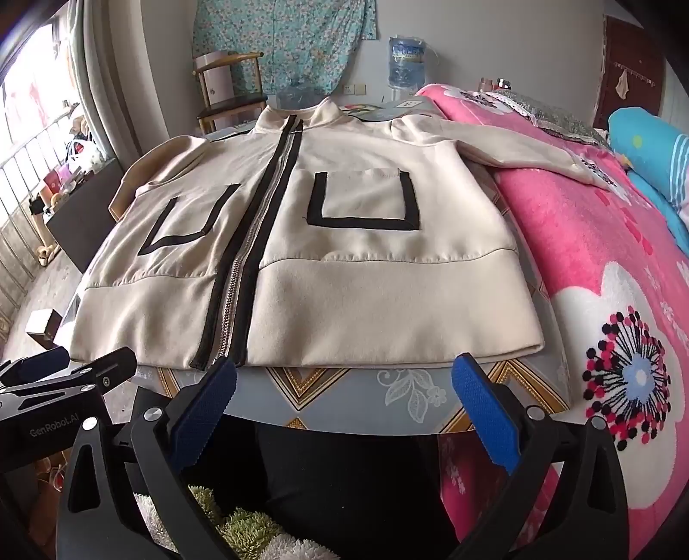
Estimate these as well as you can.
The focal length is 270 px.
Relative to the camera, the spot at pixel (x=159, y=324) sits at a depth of 19.3 centimeters.
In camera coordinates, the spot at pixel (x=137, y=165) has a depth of 39.5 centimeters.
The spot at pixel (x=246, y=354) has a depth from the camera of 17.5 centimeters.
